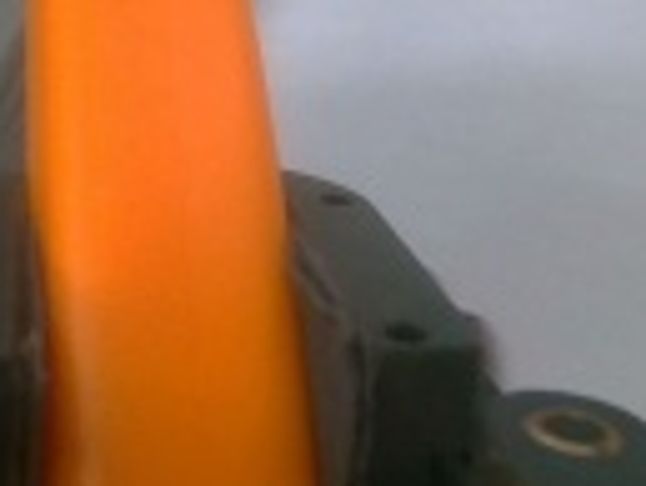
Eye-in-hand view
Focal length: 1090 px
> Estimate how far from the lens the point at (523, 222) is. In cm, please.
Close to 17.7 centimetres.
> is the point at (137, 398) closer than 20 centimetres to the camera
Yes
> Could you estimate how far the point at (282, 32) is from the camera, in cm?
Approximately 22.3 centimetres.
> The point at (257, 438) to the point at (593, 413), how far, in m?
Approximately 0.022 metres.
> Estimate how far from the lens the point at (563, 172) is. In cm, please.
It's 17.9 centimetres away.
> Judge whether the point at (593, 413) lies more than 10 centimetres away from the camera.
No
